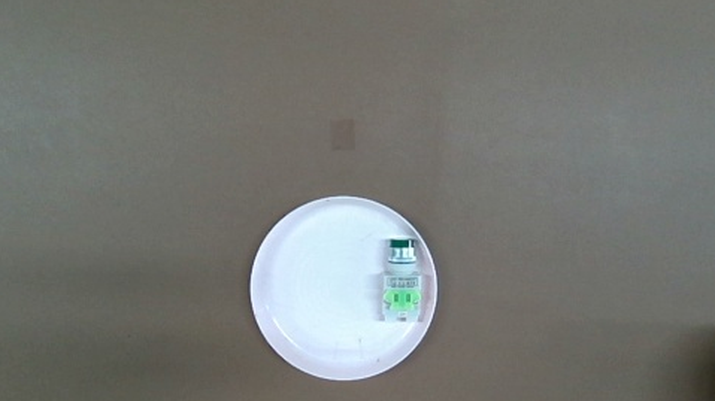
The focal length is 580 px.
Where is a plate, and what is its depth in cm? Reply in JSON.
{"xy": [320, 263], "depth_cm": 58.3}
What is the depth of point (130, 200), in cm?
57.8
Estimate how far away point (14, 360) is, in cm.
59.4
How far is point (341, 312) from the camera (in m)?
0.587
